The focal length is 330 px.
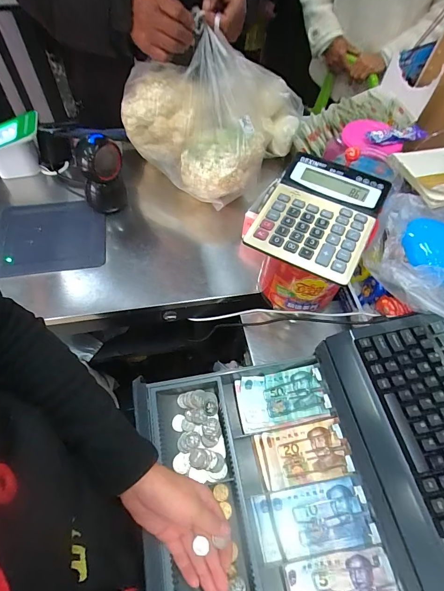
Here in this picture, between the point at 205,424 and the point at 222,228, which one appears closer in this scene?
the point at 205,424

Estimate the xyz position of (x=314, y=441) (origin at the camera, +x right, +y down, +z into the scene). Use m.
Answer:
(0.127, 0.201, 0.450)

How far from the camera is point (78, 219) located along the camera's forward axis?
0.719 metres

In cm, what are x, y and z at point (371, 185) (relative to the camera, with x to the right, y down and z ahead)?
(21.1, -15.6, 47.0)

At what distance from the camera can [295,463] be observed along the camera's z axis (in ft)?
1.459

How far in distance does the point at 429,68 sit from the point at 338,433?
0.820m

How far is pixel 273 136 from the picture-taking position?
77.1 centimetres

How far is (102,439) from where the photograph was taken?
33.4 centimetres

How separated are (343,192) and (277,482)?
0.412m

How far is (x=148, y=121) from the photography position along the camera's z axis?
681 mm

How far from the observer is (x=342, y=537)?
0.395m

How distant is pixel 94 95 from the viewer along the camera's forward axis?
848mm

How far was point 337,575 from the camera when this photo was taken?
390 millimetres

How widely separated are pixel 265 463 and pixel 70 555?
0.249 m

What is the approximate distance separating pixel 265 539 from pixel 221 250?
0.515 m

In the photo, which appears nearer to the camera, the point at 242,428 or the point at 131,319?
the point at 242,428

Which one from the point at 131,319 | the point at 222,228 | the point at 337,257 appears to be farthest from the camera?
the point at 222,228

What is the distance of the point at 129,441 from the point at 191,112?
0.636m

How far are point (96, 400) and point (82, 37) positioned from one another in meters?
0.770

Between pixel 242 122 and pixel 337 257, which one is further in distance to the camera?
pixel 242 122

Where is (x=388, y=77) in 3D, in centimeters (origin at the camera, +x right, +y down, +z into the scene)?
(38.2, -50.1, 76.4)

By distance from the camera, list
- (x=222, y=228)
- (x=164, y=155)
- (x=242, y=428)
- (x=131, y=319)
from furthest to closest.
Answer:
(x=222, y=228) > (x=164, y=155) > (x=131, y=319) > (x=242, y=428)

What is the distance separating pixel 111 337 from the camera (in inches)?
30.59
